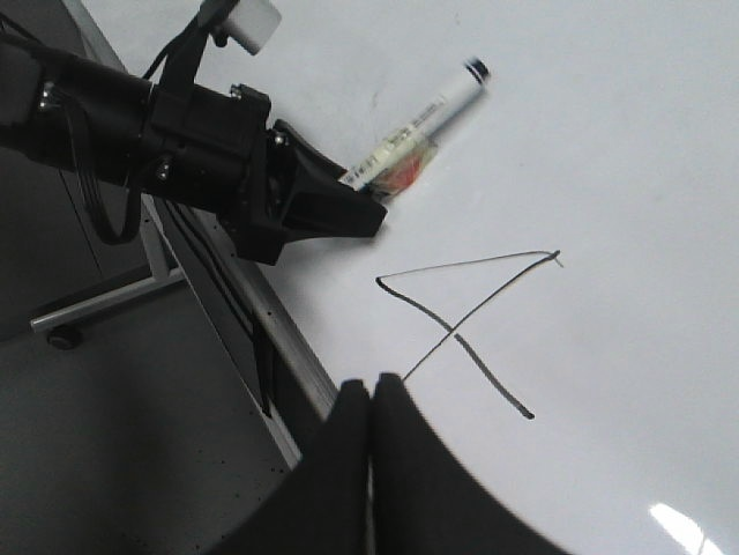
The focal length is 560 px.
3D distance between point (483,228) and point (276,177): 12 centimeters
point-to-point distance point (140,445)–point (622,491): 111 centimeters
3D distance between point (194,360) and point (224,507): 31 centimeters
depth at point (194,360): 124 centimeters
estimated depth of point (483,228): 33 centimeters
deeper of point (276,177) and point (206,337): point (206,337)
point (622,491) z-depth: 27 centimeters
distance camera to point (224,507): 108 centimeters
